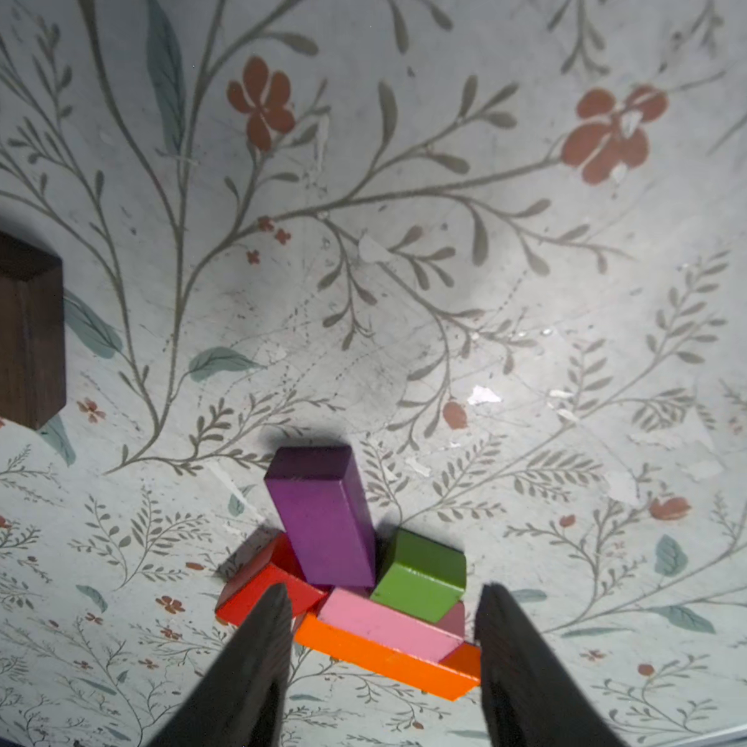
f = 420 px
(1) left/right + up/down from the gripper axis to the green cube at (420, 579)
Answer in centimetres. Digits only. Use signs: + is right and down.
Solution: 0.9, 5.2
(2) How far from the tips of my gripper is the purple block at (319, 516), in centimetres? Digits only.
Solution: 5.9
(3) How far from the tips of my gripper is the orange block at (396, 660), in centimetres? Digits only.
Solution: 13.4
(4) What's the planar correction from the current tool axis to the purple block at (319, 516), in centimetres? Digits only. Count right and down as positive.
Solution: -2.7, 2.3
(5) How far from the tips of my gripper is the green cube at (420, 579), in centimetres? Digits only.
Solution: 7.0
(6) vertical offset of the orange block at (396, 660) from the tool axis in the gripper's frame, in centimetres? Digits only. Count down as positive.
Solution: 12.0
